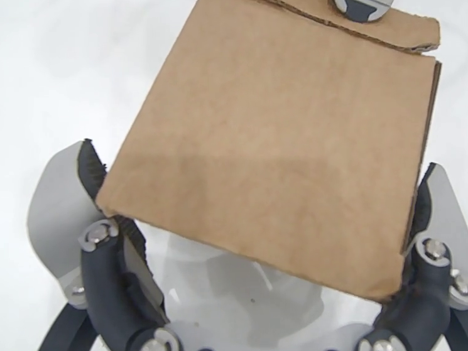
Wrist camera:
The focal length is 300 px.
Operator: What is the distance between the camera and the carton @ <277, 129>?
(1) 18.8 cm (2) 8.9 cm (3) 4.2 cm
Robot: 2
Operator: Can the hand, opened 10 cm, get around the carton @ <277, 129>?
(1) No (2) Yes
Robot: 2
